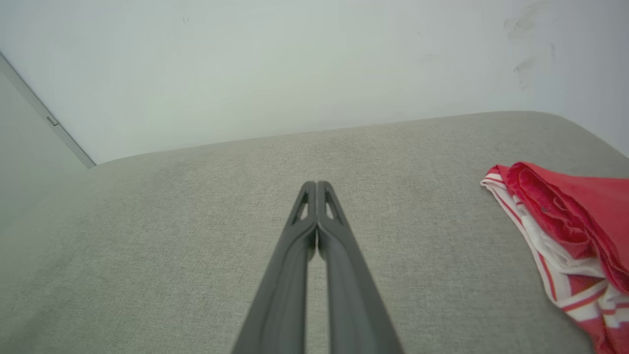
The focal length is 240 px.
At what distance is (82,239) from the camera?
35.0 centimetres

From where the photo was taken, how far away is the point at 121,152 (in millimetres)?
863

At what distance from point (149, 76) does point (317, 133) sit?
53.7 cm

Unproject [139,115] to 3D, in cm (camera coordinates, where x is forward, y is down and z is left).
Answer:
(74.9, -18.8, 55.1)

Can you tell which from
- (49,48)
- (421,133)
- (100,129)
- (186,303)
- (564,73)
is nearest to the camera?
(186,303)

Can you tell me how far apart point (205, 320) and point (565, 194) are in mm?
337

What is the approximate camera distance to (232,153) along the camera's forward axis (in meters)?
0.477

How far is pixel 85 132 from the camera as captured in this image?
2.739 feet

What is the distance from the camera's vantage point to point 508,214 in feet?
0.797

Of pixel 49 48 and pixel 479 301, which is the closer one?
pixel 479 301

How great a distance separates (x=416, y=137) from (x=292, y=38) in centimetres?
37.2

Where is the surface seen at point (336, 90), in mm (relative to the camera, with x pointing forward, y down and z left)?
(612, -214, -59)

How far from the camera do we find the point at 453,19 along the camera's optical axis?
0.489 metres

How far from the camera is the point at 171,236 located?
12.33 inches

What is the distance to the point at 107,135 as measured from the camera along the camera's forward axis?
0.828m

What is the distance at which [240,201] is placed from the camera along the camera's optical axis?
33.9 centimetres

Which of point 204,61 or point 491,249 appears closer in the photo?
point 491,249

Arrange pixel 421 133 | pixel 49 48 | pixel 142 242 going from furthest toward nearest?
pixel 49 48 → pixel 421 133 → pixel 142 242

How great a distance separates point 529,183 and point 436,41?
0.416 meters

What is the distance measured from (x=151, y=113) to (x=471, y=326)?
895mm

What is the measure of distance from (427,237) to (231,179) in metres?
0.295

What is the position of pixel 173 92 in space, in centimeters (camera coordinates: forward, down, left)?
(68.2, -23.6, 40.2)

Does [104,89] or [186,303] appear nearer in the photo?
[186,303]
